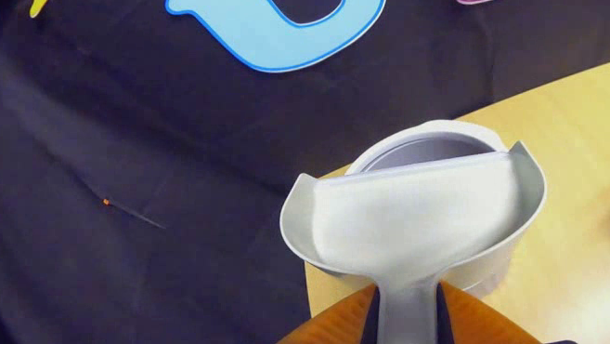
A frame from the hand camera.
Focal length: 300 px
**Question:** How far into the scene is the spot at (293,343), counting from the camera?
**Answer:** The camera sees the spot at (293,343) at a depth of 3.5 in.

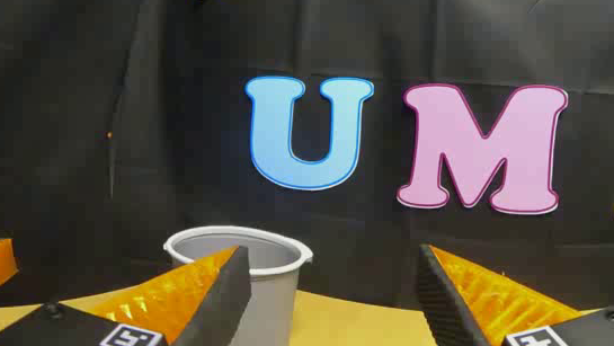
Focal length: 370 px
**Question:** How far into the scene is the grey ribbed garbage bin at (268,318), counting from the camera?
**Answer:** The camera sees the grey ribbed garbage bin at (268,318) at a depth of 21.3 in.

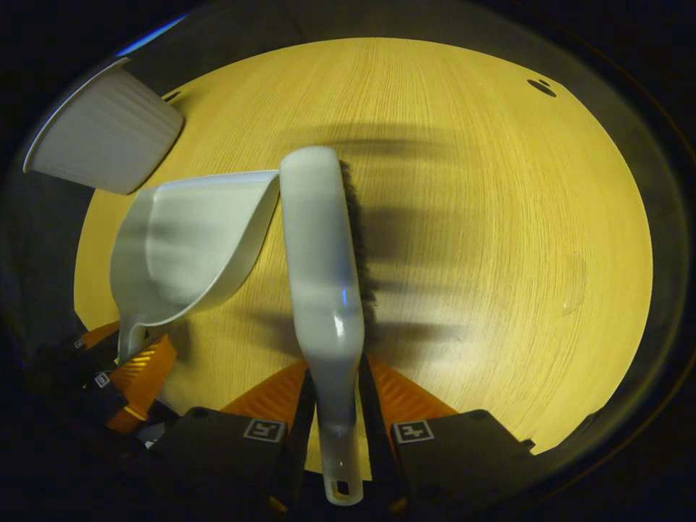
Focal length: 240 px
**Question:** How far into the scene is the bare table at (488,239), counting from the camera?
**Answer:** The camera sees the bare table at (488,239) at a depth of 5.3 in.

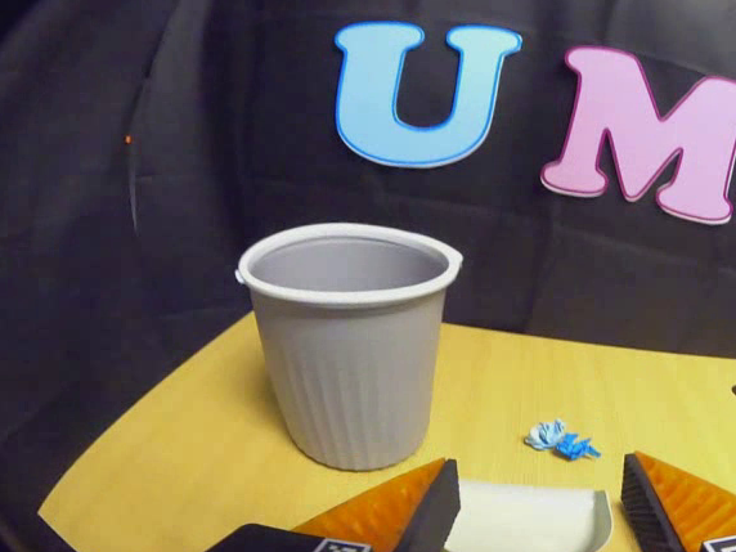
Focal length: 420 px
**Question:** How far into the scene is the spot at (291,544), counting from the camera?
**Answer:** The camera sees the spot at (291,544) at a depth of 3.2 in.

